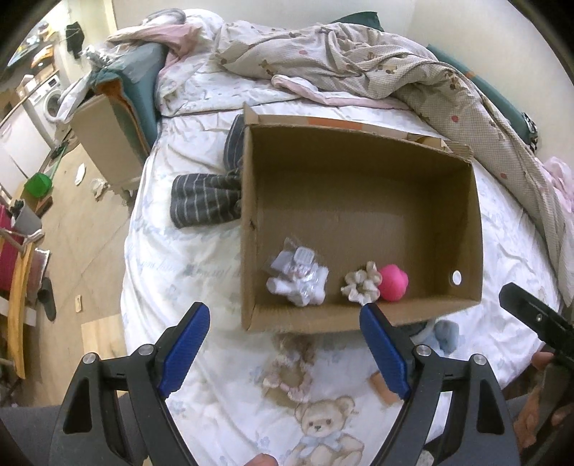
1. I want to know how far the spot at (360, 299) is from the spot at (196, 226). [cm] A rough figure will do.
25 centimeters.
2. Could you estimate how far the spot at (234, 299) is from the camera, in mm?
265 millimeters.
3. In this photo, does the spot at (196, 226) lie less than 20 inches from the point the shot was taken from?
Yes.
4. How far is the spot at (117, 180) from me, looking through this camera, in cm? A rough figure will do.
75 centimeters.
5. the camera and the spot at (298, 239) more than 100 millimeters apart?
Yes.
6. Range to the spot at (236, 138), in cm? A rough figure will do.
36 centimeters.
